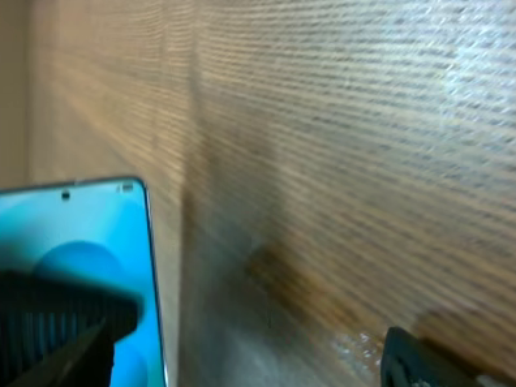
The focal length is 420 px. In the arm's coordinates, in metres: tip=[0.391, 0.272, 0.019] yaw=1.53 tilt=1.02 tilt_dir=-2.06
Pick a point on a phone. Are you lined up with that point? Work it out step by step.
Phone: at (64, 231)
Spot straight below the gripper: (344, 319)
Offset right in the image ≈ -0.095 m
Offset up in the image ≈ 0.016 m
Image right, in the arm's axes = (cos(yaw), sin(yaw)) = (cos(1.53), sin(1.53)) = (0.041, 0.999)
Image up, in the arm's axes = (-sin(yaw), cos(yaw)) = (-0.999, 0.041)
Move = offset right × image right + offset up × image up = -0.095 × (0.041, 0.999) + 0.016 × (-0.999, 0.041) = (-0.020, -0.094) m
Target = tip + move = (0.391, 0.272) + (-0.020, -0.094) = (0.371, 0.178) m
Length of the move = √((-0.020)² + (-0.094)²) = 0.096 m
Lined up (within 0.02 m)? 0.096 ≥ 0.02, so no
